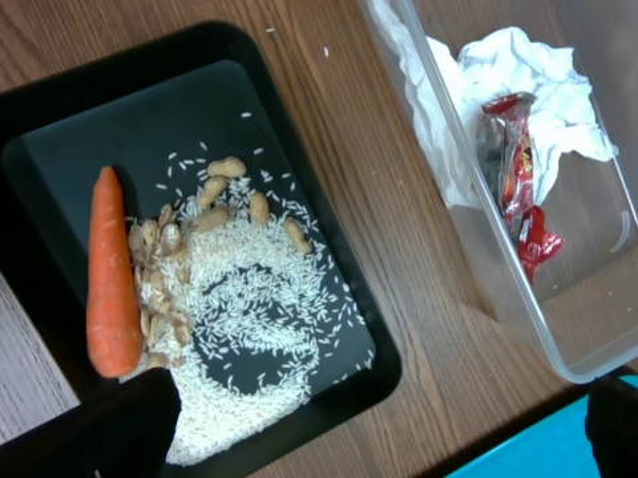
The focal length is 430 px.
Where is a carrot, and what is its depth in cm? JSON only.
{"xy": [114, 337], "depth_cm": 26.8}
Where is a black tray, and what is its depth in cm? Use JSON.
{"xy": [24, 219], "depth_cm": 27.3}
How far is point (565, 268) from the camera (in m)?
0.38
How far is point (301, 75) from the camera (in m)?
0.31
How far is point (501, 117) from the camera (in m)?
0.30
